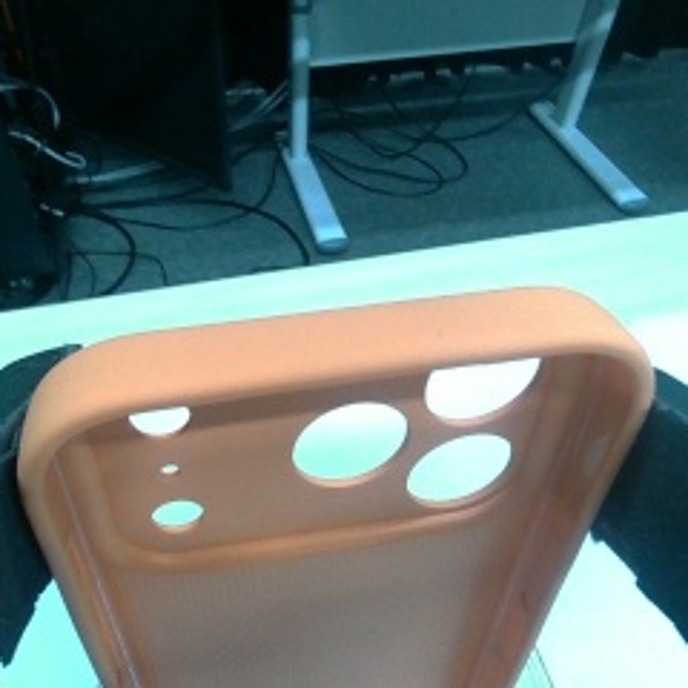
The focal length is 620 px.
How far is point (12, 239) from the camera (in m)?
1.19
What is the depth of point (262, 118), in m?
1.73
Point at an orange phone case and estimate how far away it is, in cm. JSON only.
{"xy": [262, 557], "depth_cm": 8.8}
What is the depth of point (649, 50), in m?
2.01
